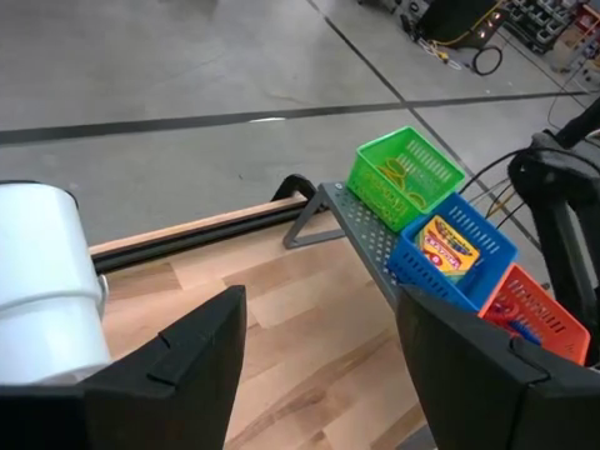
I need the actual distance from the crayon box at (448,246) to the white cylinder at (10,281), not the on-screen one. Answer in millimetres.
433 mm
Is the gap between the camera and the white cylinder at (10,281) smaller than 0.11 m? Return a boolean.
false
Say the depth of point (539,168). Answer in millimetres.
612 mm
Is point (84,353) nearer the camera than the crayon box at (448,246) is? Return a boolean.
true
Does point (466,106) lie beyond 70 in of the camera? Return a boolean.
true
